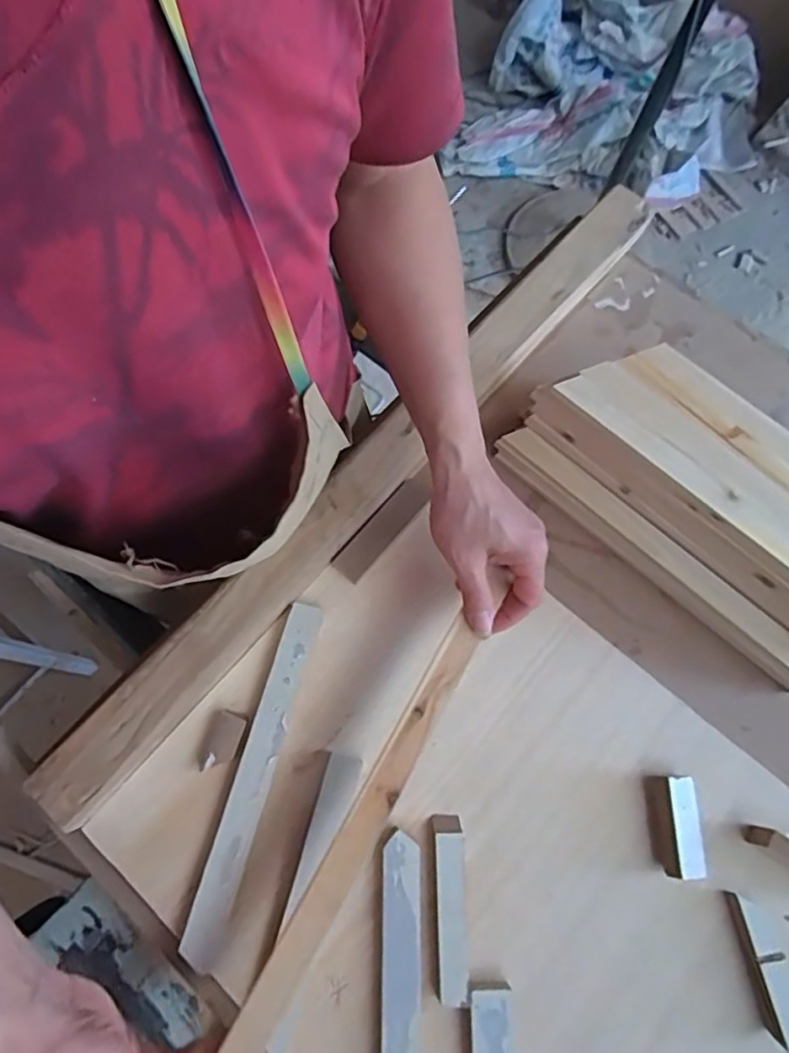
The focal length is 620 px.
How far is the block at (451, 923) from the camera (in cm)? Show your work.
Endpoints: (446, 815), (453, 1008)
True size ≈ 15.4 cm
Size in the image = √((453 − 446)² + (1008 − 815)²) = 193 px
Distance from the camera = focal length × true size ÷ size in the image = 620 × 15.4 ÷ 193 = 49.5 cm
